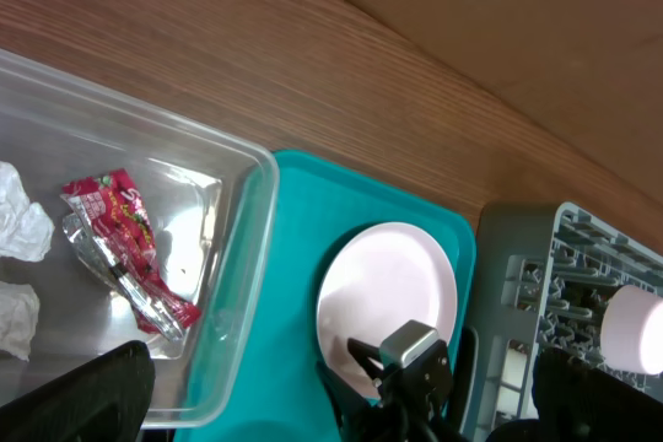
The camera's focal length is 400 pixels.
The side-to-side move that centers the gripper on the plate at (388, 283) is 5.0 cm to the right.
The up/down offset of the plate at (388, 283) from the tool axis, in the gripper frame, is 19.1 cm down.
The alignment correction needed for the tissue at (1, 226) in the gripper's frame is 22.8 cm to the left and 4.6 cm down.
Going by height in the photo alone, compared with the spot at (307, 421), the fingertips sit higher.
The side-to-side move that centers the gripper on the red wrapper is 17.3 cm to the left.
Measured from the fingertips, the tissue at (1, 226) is 28.4 cm away.
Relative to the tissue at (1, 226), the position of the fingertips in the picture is lower.
